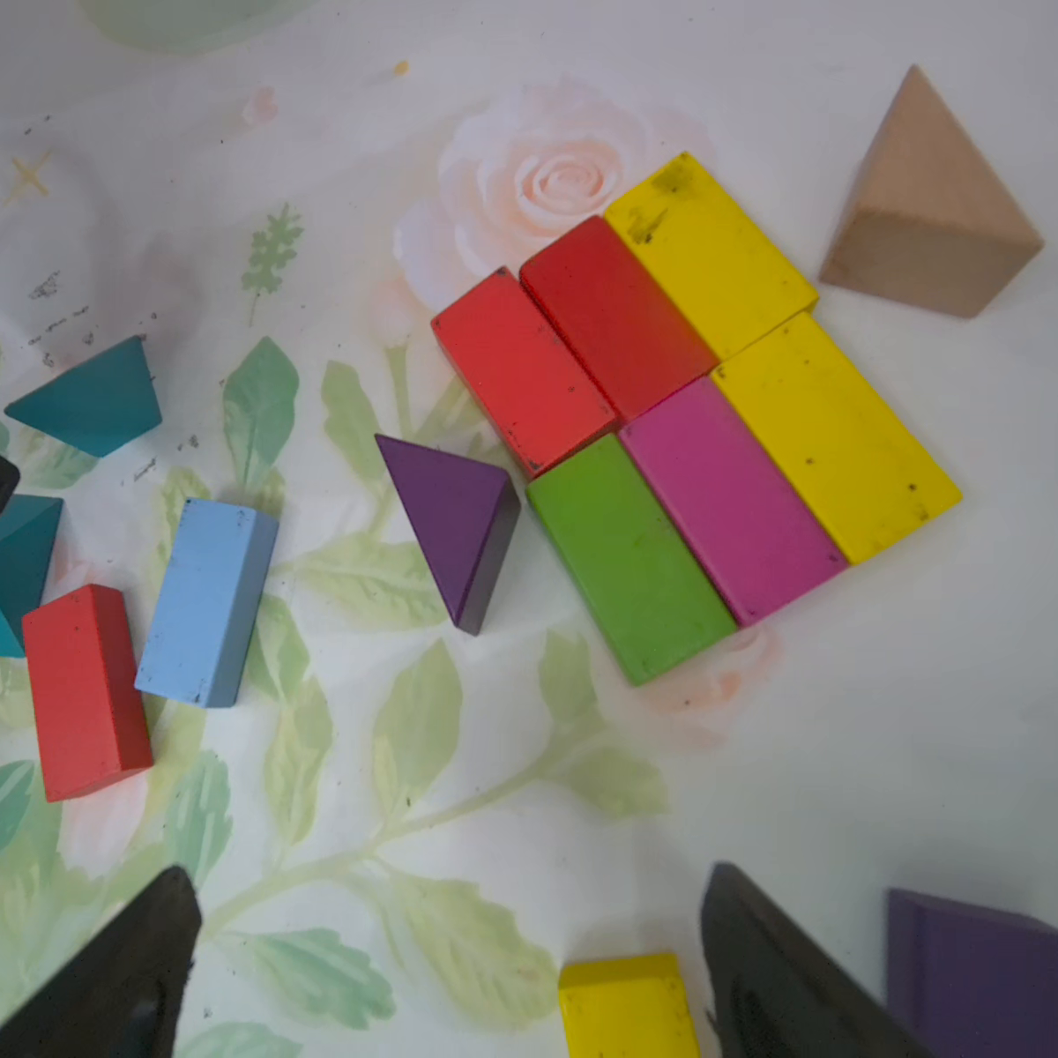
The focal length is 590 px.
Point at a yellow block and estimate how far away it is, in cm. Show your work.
Position in the image: (622, 1003)
Edge pixels: (563, 1018), (688, 1005)
Apparent span = √((688 - 563)² + (1018 - 1005)²) = 126 px
Real span ≈ 3.0 cm
Distance = focal length × real span / apparent span = 590 × 3.0 / 126 = 14.0 cm
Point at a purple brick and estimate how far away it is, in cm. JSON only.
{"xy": [979, 972], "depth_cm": 12.6}
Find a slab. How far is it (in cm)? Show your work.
Position in the image: (696, 411)
Edge pixels: (667, 399), (796, 598)
Apparent span = √((796 - 667)² + (598 - 399)²) = 237 px
Real span ≈ 5.9 cm
Distance = focal length × real span / apparent span = 590 × 5.9 / 237 = 14.7 cm
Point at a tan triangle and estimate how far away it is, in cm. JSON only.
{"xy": [928, 210], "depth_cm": 14.5}
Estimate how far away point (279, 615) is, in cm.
19.7
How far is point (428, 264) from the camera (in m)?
0.209
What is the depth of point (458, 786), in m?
0.173
